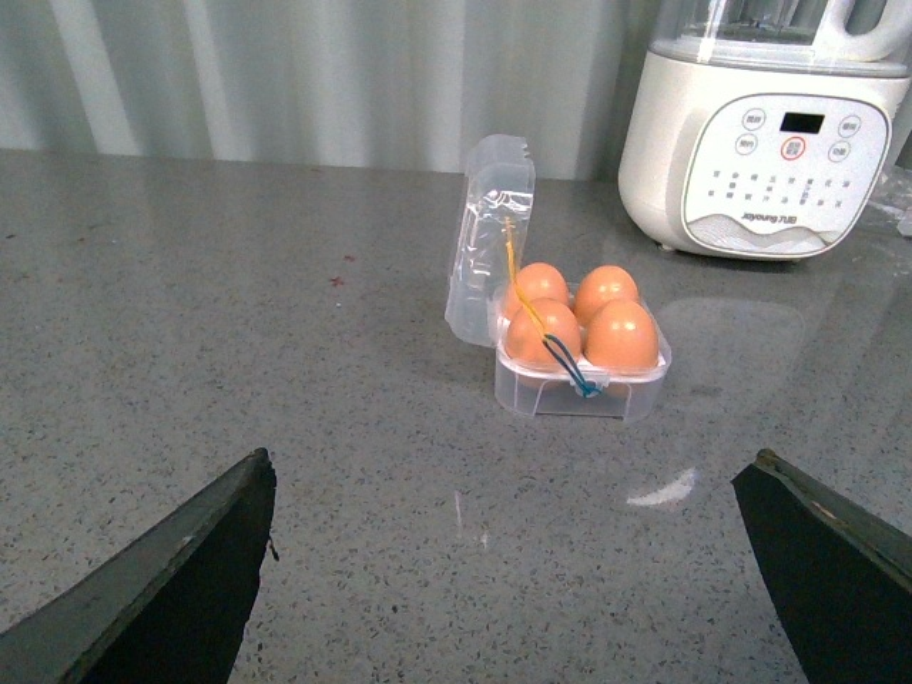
Prompt: Estimate the straight-line distance from the gripper tips to the brown egg seen at column 539, row 281. Give it in inches.
Response: Right now, the brown egg seen at column 539, row 281 is 10.0 in from the gripper tips.

